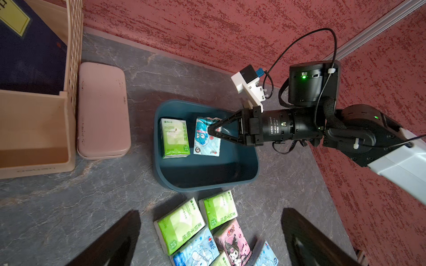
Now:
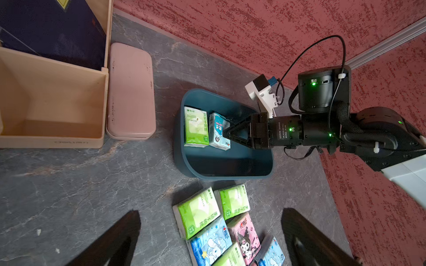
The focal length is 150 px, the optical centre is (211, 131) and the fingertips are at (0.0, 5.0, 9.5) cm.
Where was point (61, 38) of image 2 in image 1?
[19, 66]
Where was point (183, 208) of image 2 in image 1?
[163, 223]
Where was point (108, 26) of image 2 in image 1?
[69, 48]
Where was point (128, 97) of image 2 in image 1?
[99, 115]
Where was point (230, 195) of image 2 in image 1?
[215, 203]
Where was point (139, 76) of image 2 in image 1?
[111, 93]
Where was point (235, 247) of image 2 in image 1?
[223, 257]
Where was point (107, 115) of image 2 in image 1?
[77, 137]
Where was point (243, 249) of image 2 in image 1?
[231, 258]
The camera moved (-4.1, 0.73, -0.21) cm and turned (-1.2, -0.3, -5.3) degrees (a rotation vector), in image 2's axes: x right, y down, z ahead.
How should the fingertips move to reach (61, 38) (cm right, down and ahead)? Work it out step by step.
In image 1: (19, 66)
Lens distortion: small
Without the rotation = (19, 66) rotated by (1.2, 0.3, 5.3) degrees = (26, 45)
Disparity in x = 26 - 61 = -35 px
Pixels from centre = 26 - 211 = -185 px
Depth = (focal length * move right - pixels from centre * move ahead) / disparity = (150 * (-4.1) - (-185) * (-0.21)) / (-35) = (-615 - 38.85) / (-35) = -653.85 / (-35) = 18.7 cm
Right of the camera ≈ -18.7 cm
Down from the camera ≈ -10.9 cm
From the fingertips = (right, down, depth) - fingertips = (-18.7, -10.9, 18.7) - (0.0, 5.0, 9.5) = (-18.7, -15.9, 9.2) cm
Would the fingertips close on that exact spot? no
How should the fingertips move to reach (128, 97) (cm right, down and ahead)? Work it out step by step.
In image 1: (99, 115)
Lens distortion: small
Without the rotation = (99, 115) rotated by (1.2, 0.3, 5.3) degrees = (102, 102)
Disparity in x = 102 - 128 = -26 px
Pixels from centre = 102 - 211 = -109 px
Depth = (focal length * move right - pixels from centre * move ahead) / disparity = (150 * (-4.1) - (-109) * (-0.21)) / (-26) = (-615 - 22.89) / (-26) = -637.89 / (-26) = 24.5 cm
Right of the camera ≈ -13.5 cm
Down from the camera ≈ -5.3 cm
From the fingertips = (right, down, depth) - fingertips = (-13.5, -5.3, 24.5) - (0.0, 5.0, 9.5) = (-13.5, -10.3, 15.0) cm
Would the fingertips close on that exact spot? no
